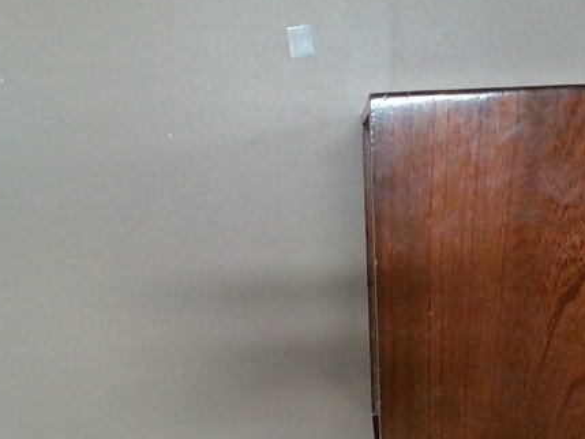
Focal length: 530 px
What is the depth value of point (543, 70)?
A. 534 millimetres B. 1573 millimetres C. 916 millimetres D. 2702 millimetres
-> A.
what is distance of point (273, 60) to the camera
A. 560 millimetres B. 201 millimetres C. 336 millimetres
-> A.
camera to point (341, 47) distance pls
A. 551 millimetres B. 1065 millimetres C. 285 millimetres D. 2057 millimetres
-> A.
